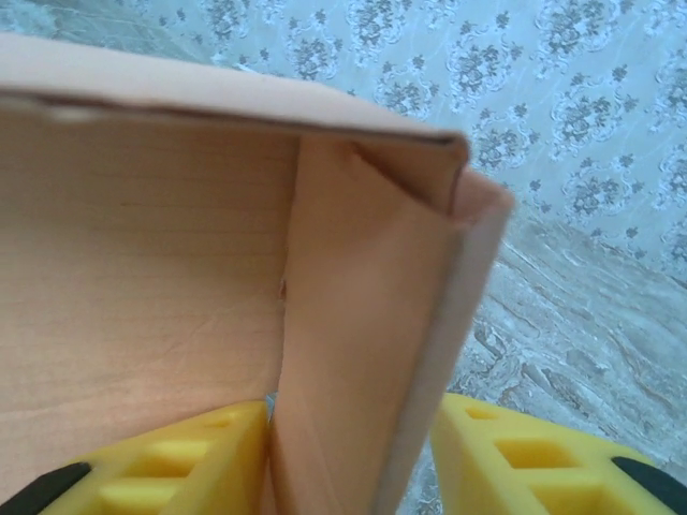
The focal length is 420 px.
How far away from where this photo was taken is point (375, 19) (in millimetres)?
424

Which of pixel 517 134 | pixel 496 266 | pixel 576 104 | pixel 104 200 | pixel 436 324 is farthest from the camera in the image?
pixel 517 134

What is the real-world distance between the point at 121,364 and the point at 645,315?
446 mm

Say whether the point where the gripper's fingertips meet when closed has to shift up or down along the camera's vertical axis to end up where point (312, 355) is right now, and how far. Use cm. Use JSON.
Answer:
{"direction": "up", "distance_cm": 1.8}

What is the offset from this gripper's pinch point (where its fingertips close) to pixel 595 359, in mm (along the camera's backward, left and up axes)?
(-235, -197, -45)

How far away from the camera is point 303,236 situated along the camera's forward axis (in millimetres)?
78

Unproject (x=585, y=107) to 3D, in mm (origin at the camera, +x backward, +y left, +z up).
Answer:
(-400, -232, 145)

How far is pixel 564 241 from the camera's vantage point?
16.96 inches

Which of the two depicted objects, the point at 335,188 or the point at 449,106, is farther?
the point at 449,106

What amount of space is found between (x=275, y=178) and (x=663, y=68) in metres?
0.43

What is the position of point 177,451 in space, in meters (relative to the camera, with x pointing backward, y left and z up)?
(-0.071, 0.029, -0.033)

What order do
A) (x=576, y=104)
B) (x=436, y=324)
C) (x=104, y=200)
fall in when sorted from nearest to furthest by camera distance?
(x=436, y=324) → (x=104, y=200) → (x=576, y=104)

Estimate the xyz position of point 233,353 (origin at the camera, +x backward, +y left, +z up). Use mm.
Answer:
(-89, 24, -20)

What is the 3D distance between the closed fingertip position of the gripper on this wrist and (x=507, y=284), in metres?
0.30

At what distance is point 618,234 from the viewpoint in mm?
460

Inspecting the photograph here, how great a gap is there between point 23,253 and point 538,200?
489 millimetres

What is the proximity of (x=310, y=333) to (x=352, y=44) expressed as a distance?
1.450 ft

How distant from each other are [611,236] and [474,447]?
48.8cm

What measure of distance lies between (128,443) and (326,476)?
3.4 cm

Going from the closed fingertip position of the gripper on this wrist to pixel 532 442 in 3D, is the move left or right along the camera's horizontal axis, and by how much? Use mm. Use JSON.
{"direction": "right", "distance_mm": 31}

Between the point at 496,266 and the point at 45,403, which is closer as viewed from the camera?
the point at 45,403

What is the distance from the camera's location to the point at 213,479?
6.1 cm

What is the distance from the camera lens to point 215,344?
0.285 feet

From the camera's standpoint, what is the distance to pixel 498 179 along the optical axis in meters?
0.47

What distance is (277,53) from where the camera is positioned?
483mm

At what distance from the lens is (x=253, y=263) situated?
0.08 meters

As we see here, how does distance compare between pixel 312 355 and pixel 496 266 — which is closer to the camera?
pixel 312 355
